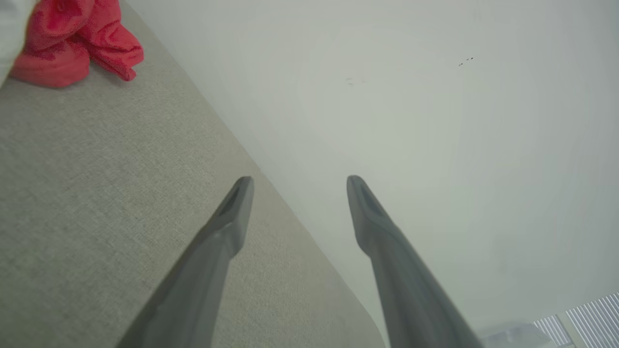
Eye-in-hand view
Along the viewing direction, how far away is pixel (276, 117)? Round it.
0.61 meters
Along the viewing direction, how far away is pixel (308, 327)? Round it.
0.33 meters
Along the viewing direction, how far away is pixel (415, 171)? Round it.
0.67 meters
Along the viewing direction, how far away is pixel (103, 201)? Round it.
0.18 meters
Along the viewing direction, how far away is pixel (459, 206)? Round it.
0.72 meters
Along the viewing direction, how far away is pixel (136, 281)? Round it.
0.17 meters
